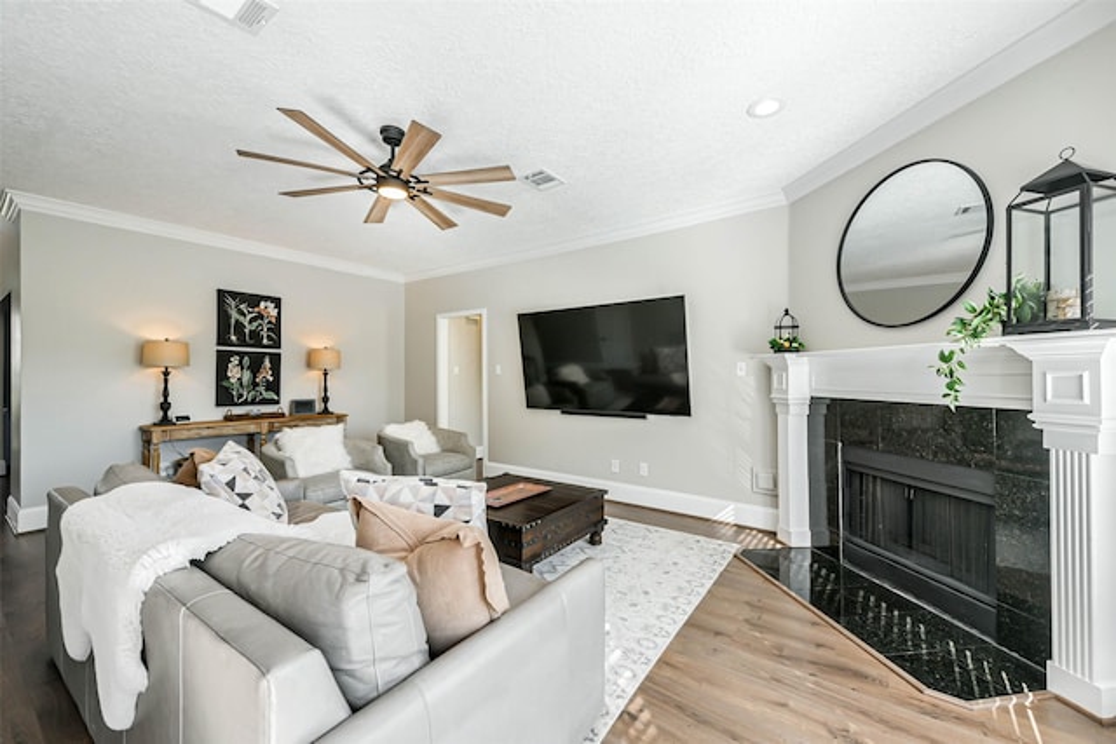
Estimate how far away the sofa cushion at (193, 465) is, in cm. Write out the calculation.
Edges: (202, 448), (182, 485)
Physical size ≈ 21.5 cm
Size in pixels = sqrt((202 - 182)^2 + (485 - 448)^2) = 42 px
Focal length ≈ 470 px
Distance = focal length * physical size / size in pixels = 470 * 21.5 / 42 = 240.6 cm
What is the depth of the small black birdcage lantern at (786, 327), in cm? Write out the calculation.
Edges: (786, 307), (786, 353)
Physical size ≈ 33.5 cm
Size in pixels = 353 - 307 = 46 px
Distance = focal length * physical size / size in pixels = 470 * 33.5 / 46 = 342.3 cm
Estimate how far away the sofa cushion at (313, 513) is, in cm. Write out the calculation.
Edges: (288, 512), (338, 509)
Physical size ≈ 29.0 cm
Size in pixels = sqrt((338 - 288)^2 + (512 - 509)^2) = 50 px
Distance = focal length * physical size / size in pixels = 470 * 29.0 / 50 = 272.6 cm
